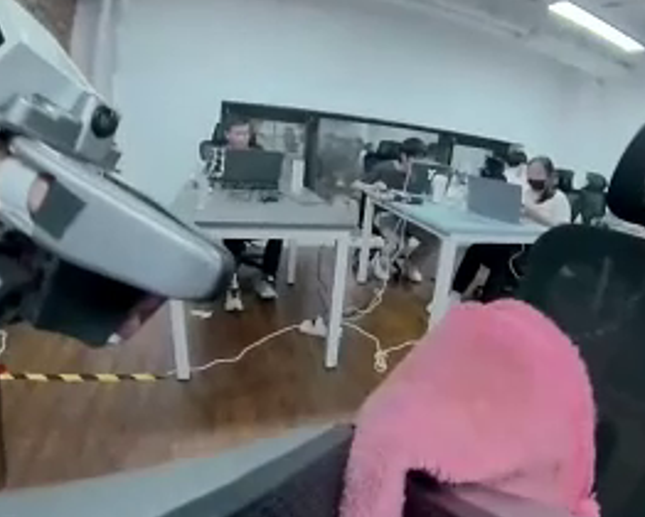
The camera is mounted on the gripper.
[INFO] deeper of the spot at <340, 173> and the spot at <77, 30>: The spot at <340, 173>
[INFO] distance from camera to the spot at <323, 217>: 1.6 meters
[INFO] more remote of the spot at <456, 92> and the spot at <390, 237>: The spot at <456, 92>
[INFO] distance camera to the spot at <446, 382>: 0.1 meters
